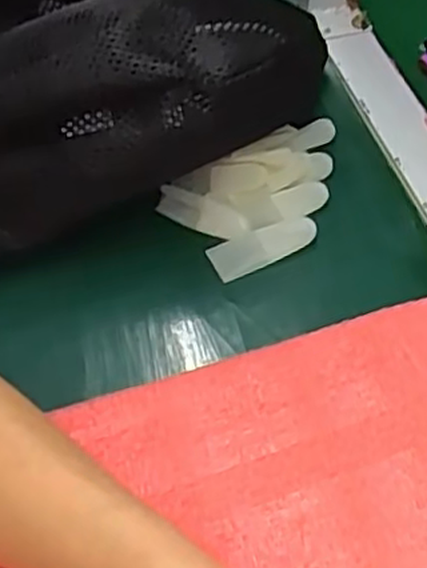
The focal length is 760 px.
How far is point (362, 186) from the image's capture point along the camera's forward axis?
43.0 cm

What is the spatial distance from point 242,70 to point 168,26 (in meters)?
0.040

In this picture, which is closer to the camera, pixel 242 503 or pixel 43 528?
pixel 43 528

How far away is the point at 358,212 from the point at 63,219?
159 millimetres

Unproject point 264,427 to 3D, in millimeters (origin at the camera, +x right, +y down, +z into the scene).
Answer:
(23, 63, 336)

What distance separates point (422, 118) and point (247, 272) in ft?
0.533

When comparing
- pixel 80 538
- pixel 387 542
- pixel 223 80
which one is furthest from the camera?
pixel 223 80

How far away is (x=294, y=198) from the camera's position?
424mm

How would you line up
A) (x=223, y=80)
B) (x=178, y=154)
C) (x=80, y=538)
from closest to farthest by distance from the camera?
(x=80, y=538)
(x=223, y=80)
(x=178, y=154)

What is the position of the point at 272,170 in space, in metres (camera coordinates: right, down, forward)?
(0.034, -0.065, 0.432)

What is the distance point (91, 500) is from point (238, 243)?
0.598 feet

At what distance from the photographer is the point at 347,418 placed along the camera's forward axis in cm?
33.7

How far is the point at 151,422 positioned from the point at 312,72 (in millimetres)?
208

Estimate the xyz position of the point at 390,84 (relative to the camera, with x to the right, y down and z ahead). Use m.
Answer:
(0.116, -0.130, 0.487)

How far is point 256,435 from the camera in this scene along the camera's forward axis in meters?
0.334

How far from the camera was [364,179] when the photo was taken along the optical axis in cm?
43.2

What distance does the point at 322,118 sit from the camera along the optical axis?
0.452 m

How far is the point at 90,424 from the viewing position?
34.3cm

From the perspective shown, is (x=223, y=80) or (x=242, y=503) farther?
(x=223, y=80)

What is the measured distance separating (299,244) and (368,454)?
124 mm

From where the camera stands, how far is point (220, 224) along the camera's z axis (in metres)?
0.418

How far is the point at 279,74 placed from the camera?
0.380m

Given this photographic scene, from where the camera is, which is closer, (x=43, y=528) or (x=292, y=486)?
(x=43, y=528)
